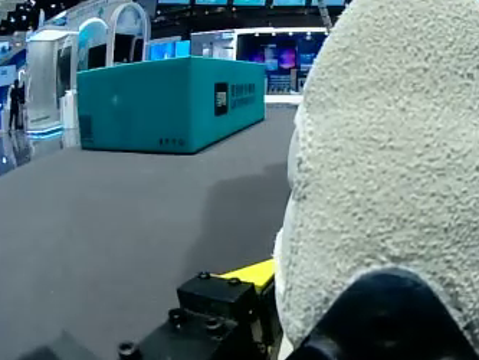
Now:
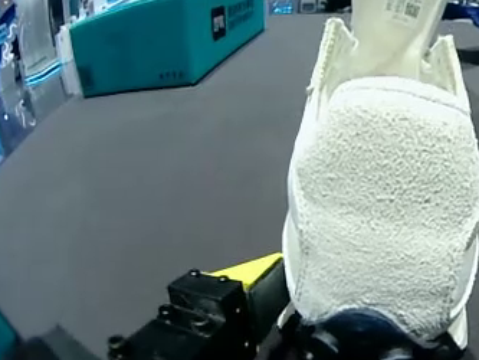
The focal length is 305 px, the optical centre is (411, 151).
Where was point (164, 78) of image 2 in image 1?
[163, 144]
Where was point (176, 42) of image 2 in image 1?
[178, 108]
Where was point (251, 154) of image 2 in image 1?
[247, 214]
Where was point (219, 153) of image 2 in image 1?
[213, 210]
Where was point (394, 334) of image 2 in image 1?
[443, 322]
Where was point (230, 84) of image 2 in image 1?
[230, 157]
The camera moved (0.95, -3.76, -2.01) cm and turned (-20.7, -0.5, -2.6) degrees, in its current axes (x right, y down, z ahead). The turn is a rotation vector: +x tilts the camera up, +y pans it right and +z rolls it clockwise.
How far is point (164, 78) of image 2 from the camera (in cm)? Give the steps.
Same point in image 1: (163, 144)
Lens distortion: too large to triangulate
Depth by eye ≈ 33.5 cm
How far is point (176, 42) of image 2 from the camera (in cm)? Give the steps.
Same point in image 1: (178, 108)
Lens distortion: too large to triangulate
Depth by eye ≈ 31.2 cm
